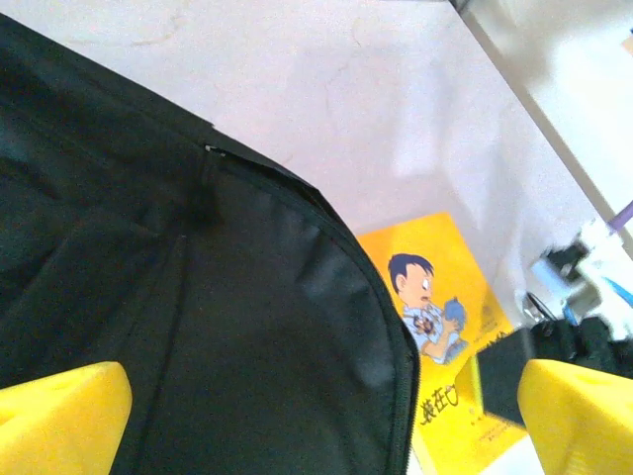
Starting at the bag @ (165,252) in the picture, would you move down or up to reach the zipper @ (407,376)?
Down.
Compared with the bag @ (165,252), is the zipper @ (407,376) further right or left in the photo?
Right.
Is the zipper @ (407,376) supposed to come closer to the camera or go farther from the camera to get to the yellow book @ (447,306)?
Farther.
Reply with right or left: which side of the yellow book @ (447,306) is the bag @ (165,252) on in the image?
Left.
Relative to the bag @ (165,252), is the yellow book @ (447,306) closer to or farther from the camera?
Farther.
